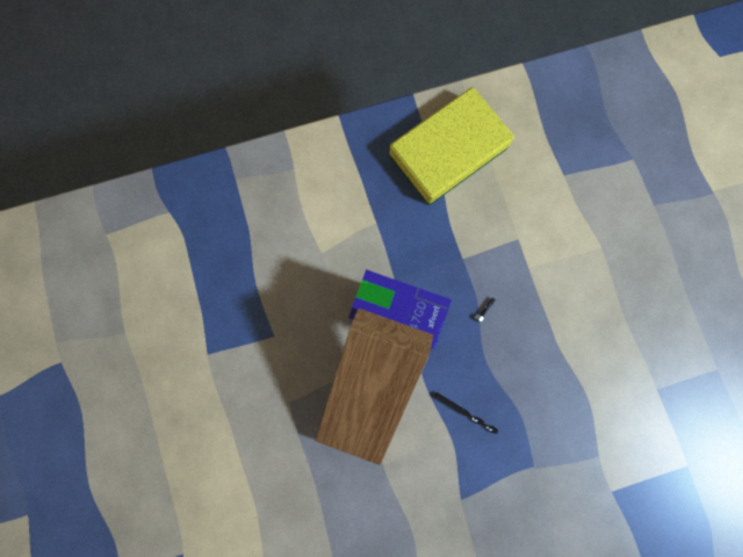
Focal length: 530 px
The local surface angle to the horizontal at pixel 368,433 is 44 degrees.
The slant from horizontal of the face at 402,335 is 46 degrees.
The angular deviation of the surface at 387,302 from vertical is 90 degrees.
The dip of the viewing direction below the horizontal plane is 81 degrees.
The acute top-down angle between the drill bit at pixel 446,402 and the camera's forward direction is 60 degrees.
